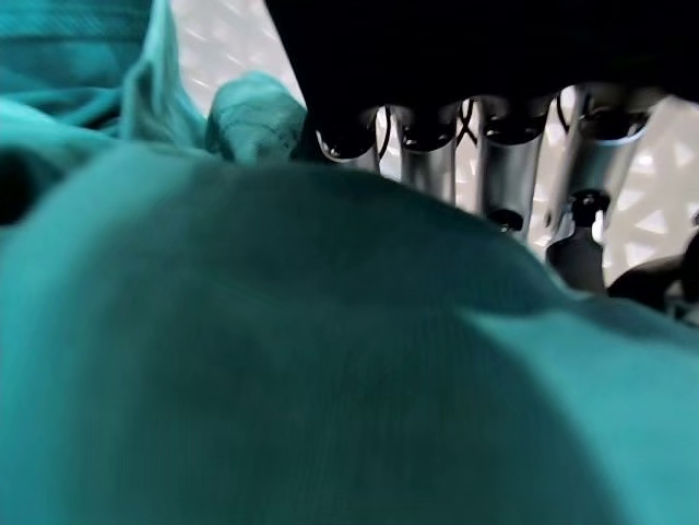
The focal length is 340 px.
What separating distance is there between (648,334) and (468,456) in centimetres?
5.4

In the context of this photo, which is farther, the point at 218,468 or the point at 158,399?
the point at 158,399

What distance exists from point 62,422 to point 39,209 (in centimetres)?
5.1

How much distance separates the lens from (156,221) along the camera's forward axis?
0.257 feet

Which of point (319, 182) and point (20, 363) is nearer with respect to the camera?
point (20, 363)

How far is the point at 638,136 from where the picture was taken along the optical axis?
69 mm

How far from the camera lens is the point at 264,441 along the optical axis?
6.6cm

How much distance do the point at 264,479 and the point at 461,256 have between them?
0.185 ft

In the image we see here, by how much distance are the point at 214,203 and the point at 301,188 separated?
2.1cm

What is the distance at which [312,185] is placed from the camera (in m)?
0.084

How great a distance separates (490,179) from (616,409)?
0.190 ft

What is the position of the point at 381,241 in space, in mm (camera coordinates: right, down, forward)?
(6, -9, 78)

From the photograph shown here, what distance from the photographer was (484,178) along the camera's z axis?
0.297ft

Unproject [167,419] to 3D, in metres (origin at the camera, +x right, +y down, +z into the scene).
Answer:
(-0.041, 0.030, 0.074)

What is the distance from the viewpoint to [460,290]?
0.230 feet

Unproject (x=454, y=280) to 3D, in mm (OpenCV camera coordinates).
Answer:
(21, 0, 72)

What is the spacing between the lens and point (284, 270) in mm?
74

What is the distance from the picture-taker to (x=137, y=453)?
0.070 meters

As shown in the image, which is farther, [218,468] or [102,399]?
[102,399]

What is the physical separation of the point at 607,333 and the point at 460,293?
0.033 meters

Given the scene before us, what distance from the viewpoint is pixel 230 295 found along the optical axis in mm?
86
